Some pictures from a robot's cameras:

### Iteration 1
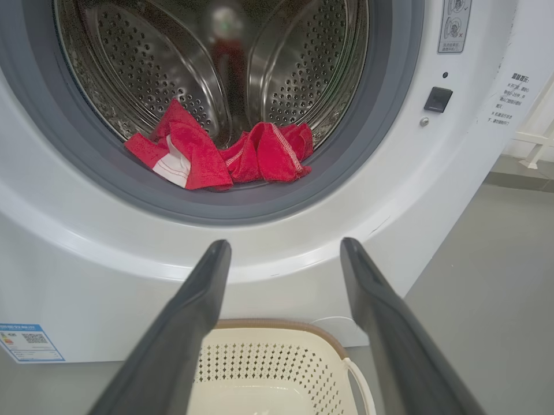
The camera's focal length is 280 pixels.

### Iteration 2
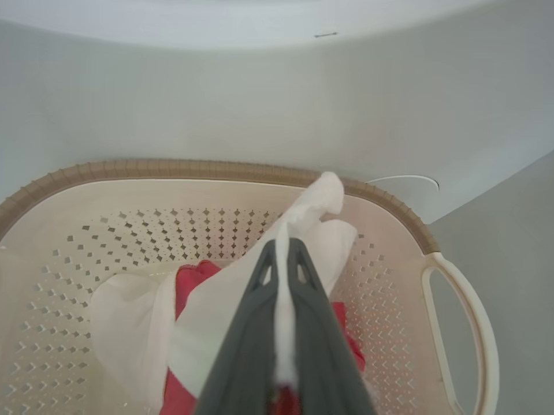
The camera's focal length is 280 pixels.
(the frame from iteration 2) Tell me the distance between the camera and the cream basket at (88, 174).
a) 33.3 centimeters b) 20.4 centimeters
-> b) 20.4 centimeters
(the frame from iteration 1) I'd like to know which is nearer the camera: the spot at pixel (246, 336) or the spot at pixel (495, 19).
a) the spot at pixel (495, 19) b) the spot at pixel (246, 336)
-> a) the spot at pixel (495, 19)
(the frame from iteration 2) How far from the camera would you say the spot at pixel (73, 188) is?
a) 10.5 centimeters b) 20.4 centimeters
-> b) 20.4 centimeters
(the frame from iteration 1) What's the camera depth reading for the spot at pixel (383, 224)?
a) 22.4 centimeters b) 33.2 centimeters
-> b) 33.2 centimeters
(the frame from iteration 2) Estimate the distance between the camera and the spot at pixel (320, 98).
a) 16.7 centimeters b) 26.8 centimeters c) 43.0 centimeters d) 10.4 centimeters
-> a) 16.7 centimeters
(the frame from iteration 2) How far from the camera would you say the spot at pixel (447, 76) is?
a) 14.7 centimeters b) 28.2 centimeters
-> a) 14.7 centimeters
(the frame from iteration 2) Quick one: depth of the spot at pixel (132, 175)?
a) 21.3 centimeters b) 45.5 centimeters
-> a) 21.3 centimeters
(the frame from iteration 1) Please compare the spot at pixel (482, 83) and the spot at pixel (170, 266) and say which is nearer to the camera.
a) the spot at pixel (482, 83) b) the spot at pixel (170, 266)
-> a) the spot at pixel (482, 83)
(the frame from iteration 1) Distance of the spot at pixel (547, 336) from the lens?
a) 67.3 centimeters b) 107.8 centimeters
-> a) 67.3 centimeters
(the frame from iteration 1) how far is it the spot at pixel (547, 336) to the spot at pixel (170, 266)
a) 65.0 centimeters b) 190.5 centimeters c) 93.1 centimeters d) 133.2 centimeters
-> c) 93.1 centimeters
